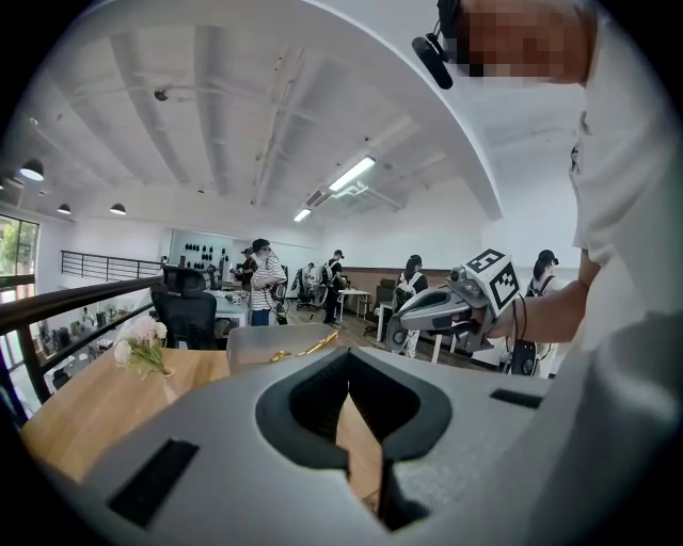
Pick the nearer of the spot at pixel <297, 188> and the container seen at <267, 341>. the container seen at <267, 341>
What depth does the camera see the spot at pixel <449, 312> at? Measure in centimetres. about 19.2 cm
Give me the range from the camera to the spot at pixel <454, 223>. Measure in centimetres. about 243.0 cm
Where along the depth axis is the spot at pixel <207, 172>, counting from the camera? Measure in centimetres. about 321.1 cm
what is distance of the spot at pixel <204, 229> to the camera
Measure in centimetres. about 440.0 cm
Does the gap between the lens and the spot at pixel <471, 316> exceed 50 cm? no
